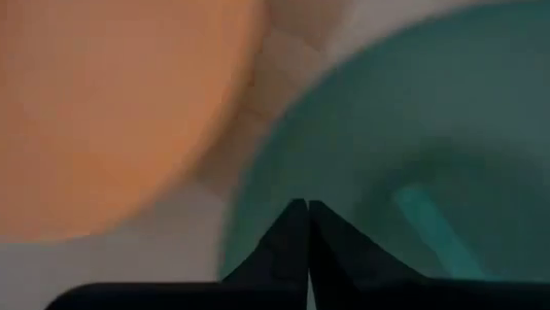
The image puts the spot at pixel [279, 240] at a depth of 3.0 in.
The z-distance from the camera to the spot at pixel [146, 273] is 7.2 in.
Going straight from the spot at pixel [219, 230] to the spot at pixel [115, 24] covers 4.7 in.
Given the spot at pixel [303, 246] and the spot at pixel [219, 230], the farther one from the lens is the spot at pixel [219, 230].
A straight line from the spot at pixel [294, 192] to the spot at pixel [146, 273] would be 3.7 in long.
